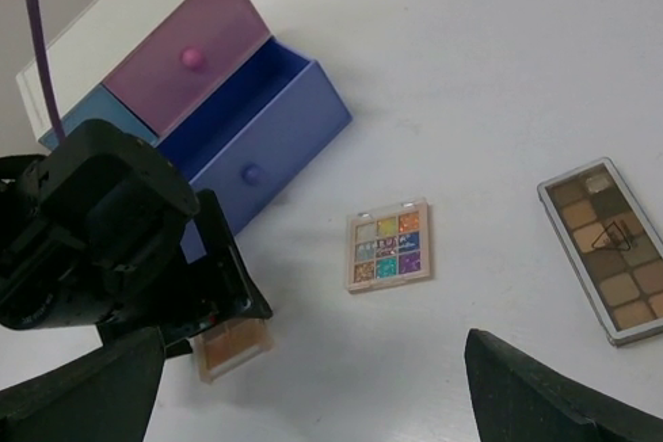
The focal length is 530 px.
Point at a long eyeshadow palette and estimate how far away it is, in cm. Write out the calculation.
Position in the image: (640, 294)
Opposite edges: (576, 273), (656, 233)
Apparent size = √((656 - 576)² + (273 - 233)²) = 89 px
Real size ≈ 5.3 cm
Distance from the camera = focal length × real size / apparent size = 530 × 5.3 / 89 = 31.6 cm
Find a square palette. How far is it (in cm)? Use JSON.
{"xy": [388, 237], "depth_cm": 43.5}
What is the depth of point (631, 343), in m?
0.315
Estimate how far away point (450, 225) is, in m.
0.415
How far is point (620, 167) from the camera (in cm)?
37.1
